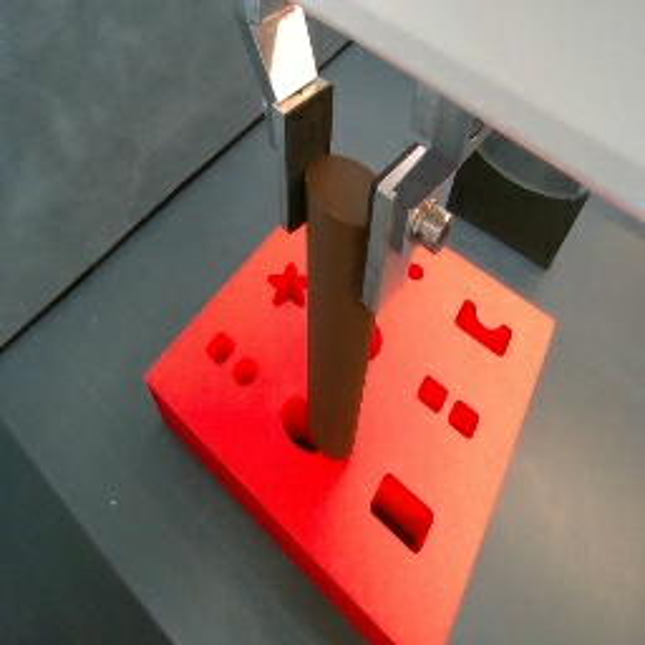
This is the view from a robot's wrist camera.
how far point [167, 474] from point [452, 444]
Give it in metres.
0.21m
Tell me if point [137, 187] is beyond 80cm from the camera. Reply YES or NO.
NO
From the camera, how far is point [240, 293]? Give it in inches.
12in
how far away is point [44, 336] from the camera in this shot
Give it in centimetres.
35cm
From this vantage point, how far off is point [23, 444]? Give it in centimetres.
30cm
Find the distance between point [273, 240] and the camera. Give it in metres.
0.35m
